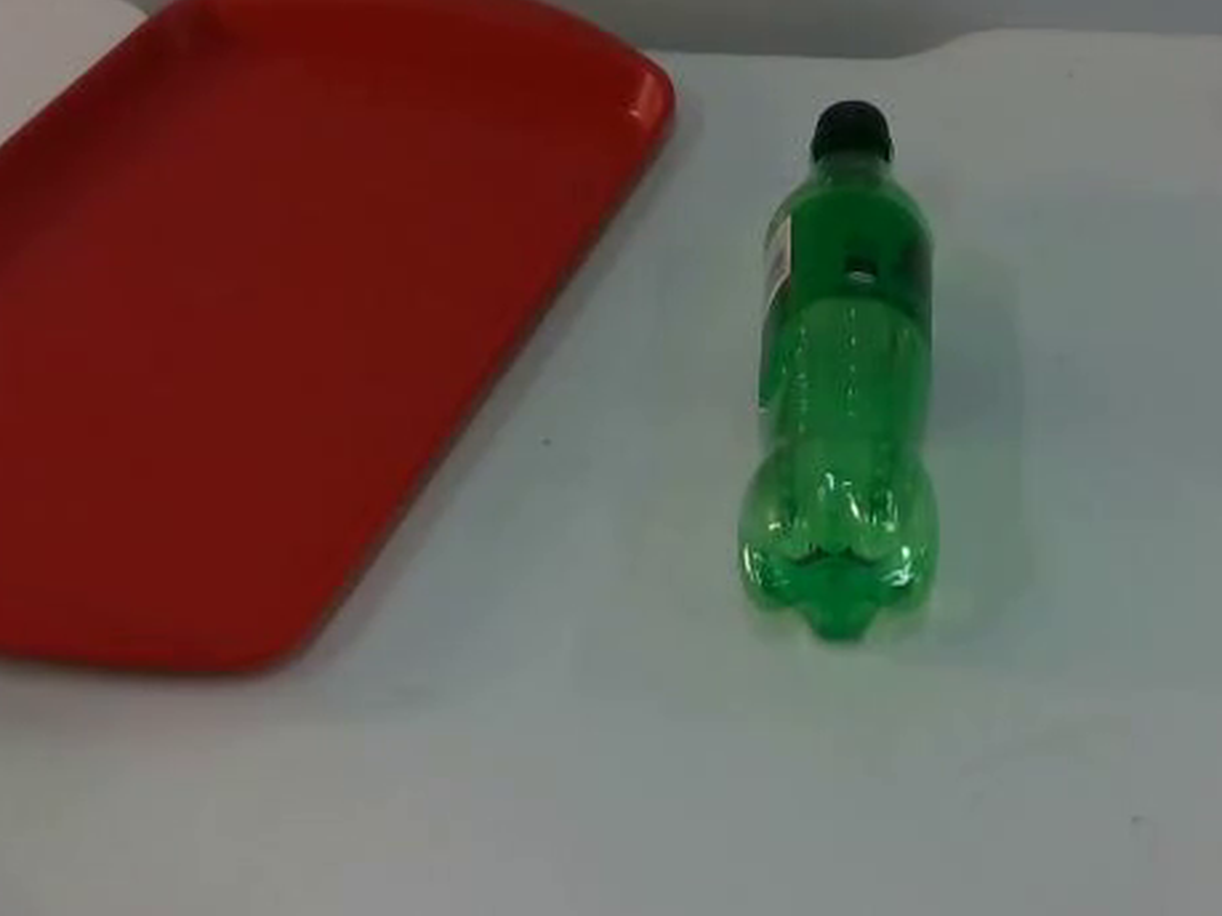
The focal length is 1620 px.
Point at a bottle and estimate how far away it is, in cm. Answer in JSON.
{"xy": [837, 517], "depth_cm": 47.4}
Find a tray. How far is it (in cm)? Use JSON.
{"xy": [232, 286], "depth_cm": 63.3}
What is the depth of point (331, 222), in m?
0.657
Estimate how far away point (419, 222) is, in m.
0.654
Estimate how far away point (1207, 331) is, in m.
0.592
